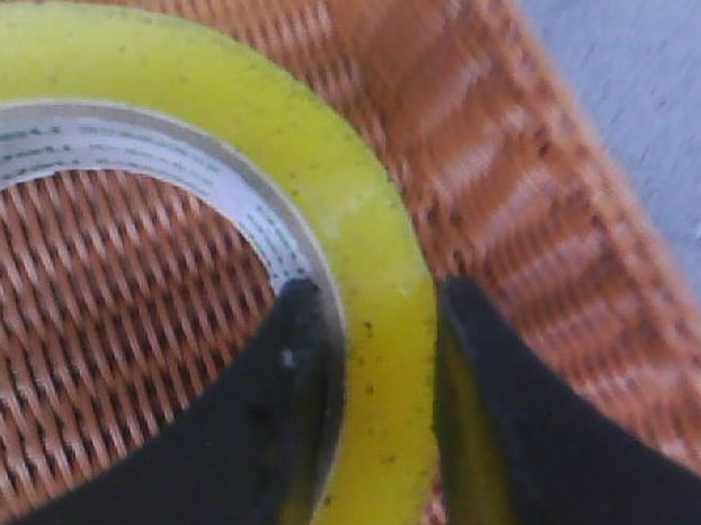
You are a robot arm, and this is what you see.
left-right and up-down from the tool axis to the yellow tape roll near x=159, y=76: Left by 1.2in; up by 1.7in.
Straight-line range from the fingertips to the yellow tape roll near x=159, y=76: 2.1in.
